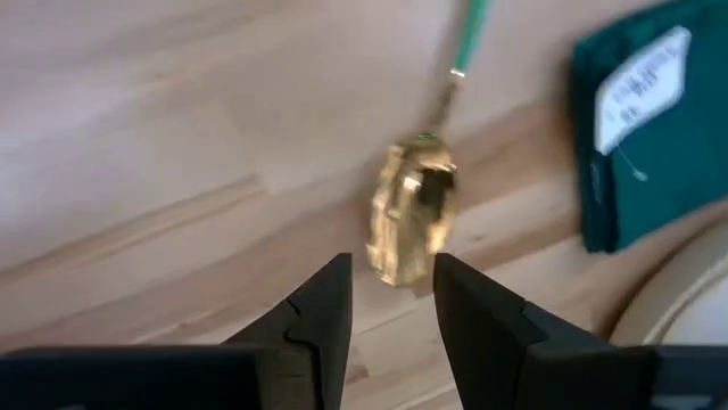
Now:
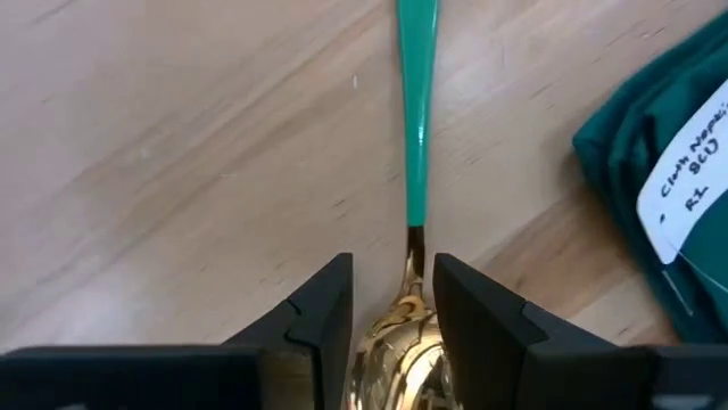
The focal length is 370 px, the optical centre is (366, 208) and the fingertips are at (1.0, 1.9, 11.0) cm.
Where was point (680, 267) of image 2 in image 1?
[606, 162]
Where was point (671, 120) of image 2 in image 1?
[639, 43]
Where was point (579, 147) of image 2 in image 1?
[577, 53]
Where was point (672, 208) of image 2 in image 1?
[618, 116]
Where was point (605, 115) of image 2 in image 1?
[599, 33]
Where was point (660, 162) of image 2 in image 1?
[622, 74]
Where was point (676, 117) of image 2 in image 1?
[640, 45]
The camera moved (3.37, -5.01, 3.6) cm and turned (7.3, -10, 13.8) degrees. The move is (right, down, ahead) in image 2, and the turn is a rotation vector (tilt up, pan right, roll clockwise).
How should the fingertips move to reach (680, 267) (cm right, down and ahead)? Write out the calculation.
In image 1: (606, 162)
Lens distortion: small
Corrected for the turn = (606, 162) rotated by (-7.3, 10, -13.8) degrees = (688, 135)
Parallax in y = 135 - 267 = -132 px
Pixels from centre = 135 - 208 = -73 px
Depth = (focal length · move down - pixels from centre · move ahead) / parallax = (370 · (-5.01) - (-73) · 3.6) / (-132) = (-1853.7 - (-262.8)) / (-132) = -1590.9 / (-132) = 12.1 cm
Right of the camera ≈ 10.5 cm
Down from the camera ≈ 1.9 cm
From the fingertips = (right, down, depth) - fingertips = (10.5, 1.9, 12.1) - (1.0, 1.9, 11.0) = (9.5, 0.0, 1.1) cm
Would closing now pinch that exact spot? no
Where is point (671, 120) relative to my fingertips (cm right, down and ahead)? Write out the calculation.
In image 1: (639, 43)
Lens distortion: small
Corrected for the turn = (639, 43) rotated by (-7.3, 10, -13.8) degrees = (682, 5)
Parallax in y = 5 - 120 = -115 px
Pixels from centre = 5 - 208 = -203 px
Depth = (focal length · move down - pixels from centre · move ahead) / parallax = (370 · (-5.01) - (-203) · 3.6) / (-115) = (-1853.7 - (-730.8)) / (-115) = -1122.9 / (-115) = 9.8 cm
Right of the camera ≈ 8.3 cm
Down from the camera ≈ -2.4 cm
From the fingertips = (right, down, depth) - fingertips = (8.3, -2.4, 9.8) - (1.0, 1.9, 11.0) = (7.3, -4.3, -1.2) cm
Would closing now pinch that exact spot? no
